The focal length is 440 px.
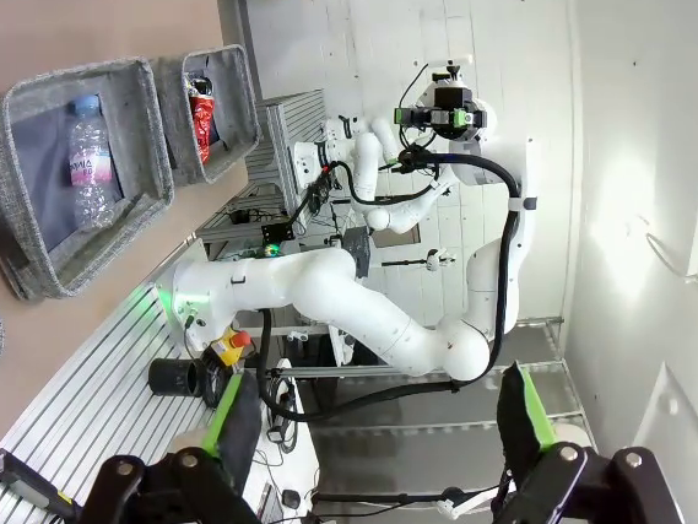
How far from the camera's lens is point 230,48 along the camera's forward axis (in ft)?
2.611

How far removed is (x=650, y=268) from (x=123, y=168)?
8.430 feet

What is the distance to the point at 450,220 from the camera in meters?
3.524

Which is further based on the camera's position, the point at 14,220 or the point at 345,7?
the point at 345,7

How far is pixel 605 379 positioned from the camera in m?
2.725

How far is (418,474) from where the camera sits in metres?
2.787

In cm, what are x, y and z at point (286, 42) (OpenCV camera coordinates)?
(-48.0, -167.5, 310.5)

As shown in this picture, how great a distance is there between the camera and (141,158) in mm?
589

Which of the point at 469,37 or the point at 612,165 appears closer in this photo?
the point at 612,165

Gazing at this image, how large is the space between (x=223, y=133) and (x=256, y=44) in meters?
2.667

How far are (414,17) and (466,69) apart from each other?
21.33 inches

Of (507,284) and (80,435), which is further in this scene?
(507,284)

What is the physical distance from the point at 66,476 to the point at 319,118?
2.395 metres

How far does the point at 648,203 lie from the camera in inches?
83.36

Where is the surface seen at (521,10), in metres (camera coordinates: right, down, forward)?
(1.254, -1.837, 2.724)

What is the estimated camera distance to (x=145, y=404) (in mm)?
804

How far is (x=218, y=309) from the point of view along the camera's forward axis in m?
0.947

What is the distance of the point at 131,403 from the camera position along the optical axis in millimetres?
763

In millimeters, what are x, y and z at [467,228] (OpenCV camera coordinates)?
(967, -270, 3535)

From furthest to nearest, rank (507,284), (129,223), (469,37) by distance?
(469,37) > (507,284) > (129,223)

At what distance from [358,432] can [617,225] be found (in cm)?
235.0

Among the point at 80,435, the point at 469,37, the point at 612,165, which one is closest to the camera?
the point at 80,435

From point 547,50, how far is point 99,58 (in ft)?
10.473
